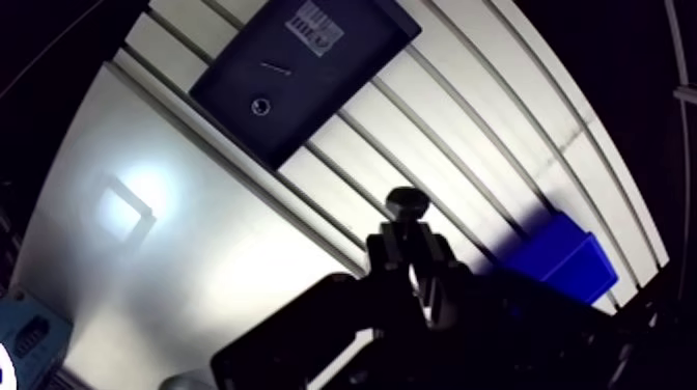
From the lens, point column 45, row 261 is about 48.8 cm away.
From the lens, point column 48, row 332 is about 49.3 cm away.
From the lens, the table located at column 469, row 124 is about 41.5 cm away.
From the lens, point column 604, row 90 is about 126.6 cm away.
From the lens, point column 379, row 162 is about 43.6 cm away.
